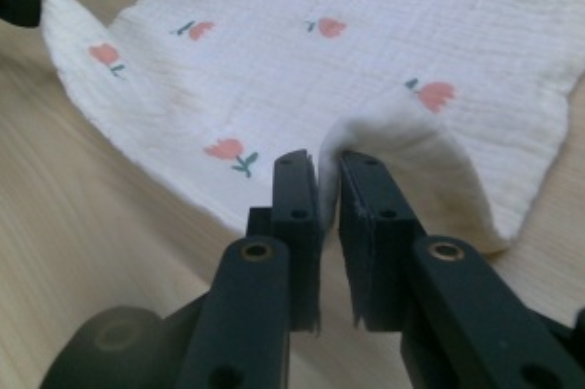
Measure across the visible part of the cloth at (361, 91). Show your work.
Physical size ~ 22.1 cm
Edge pixels: (69, 91), (568, 91)
Size in the image = 568 - 69 = 499 px
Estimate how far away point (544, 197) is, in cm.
14.7
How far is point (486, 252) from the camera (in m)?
0.134
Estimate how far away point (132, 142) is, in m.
0.187
